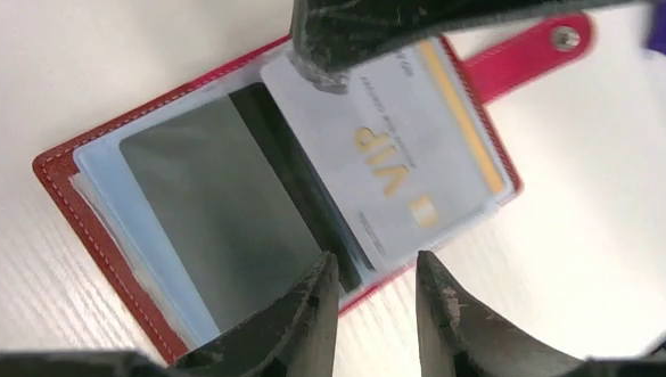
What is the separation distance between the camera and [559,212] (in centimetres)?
21.9

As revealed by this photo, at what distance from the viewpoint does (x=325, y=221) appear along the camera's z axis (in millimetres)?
184

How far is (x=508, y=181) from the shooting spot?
0.625ft

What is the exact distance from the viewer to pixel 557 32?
0.692 ft

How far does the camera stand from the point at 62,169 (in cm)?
17.4

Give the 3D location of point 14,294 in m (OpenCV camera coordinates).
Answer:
(-0.104, 0.035, 0.171)

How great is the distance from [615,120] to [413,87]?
0.12m

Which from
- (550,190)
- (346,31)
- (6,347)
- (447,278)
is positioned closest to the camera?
(346,31)

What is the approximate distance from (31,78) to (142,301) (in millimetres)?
84

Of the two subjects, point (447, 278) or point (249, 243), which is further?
point (249, 243)

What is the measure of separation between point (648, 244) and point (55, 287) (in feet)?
0.84

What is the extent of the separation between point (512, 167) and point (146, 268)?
0.15 metres

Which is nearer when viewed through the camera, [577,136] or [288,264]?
[288,264]

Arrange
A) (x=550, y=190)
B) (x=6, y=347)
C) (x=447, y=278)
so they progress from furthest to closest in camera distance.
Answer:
(x=550, y=190) → (x=6, y=347) → (x=447, y=278)

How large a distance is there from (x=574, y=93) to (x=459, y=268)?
0.10 meters

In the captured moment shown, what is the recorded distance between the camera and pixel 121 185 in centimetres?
17.1

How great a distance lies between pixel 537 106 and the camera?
218 mm

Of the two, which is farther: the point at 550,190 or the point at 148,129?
the point at 550,190

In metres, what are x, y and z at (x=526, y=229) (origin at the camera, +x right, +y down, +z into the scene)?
(0.088, 0.019, 0.214)

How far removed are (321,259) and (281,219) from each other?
4.8 cm

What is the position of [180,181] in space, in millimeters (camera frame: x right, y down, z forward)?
(-51, -2, 174)

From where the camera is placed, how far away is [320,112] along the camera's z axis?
0.18 m

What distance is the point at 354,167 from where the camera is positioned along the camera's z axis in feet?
0.59
